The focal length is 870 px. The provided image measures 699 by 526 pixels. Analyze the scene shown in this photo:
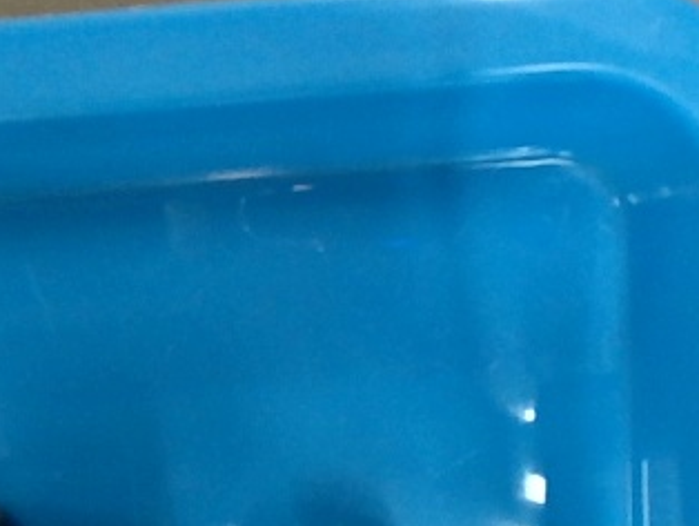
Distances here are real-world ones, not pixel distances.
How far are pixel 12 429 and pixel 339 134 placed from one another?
86 millimetres

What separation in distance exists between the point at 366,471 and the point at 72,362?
0.059m

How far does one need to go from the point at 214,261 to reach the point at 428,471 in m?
0.056

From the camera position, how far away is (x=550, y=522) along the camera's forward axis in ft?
0.529

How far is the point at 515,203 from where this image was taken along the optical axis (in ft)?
0.515

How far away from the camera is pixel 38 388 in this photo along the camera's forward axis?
0.552 feet

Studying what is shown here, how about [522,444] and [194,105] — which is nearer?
[194,105]

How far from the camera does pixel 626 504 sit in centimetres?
15.9

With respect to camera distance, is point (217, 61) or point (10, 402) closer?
point (217, 61)

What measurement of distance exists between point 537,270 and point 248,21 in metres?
0.066

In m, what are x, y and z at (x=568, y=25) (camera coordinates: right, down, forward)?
(0.032, -0.034, 0.126)

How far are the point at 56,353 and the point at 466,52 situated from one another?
9.5 centimetres

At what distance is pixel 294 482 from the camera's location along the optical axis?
0.543 ft

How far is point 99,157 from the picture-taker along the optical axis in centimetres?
15.0

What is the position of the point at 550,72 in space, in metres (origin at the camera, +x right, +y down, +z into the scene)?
(0.030, -0.027, 0.128)

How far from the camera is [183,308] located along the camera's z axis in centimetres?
16.4

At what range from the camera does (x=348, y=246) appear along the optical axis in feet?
0.526

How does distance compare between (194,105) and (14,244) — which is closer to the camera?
(194,105)

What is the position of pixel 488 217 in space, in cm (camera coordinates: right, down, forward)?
(2.5, -0.8, 15.8)

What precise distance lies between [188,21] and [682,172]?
0.255 ft

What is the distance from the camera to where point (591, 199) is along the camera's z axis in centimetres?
15.6
